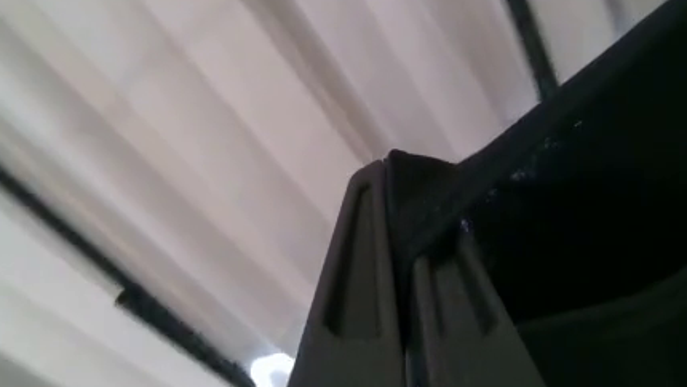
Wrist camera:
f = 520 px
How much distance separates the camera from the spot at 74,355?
around 1214 mm

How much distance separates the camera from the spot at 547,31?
around 1407 mm

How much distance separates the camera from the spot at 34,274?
around 1097 mm

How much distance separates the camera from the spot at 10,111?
around 998 mm

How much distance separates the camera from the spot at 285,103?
around 1191 mm

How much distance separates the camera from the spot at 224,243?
around 1283 mm

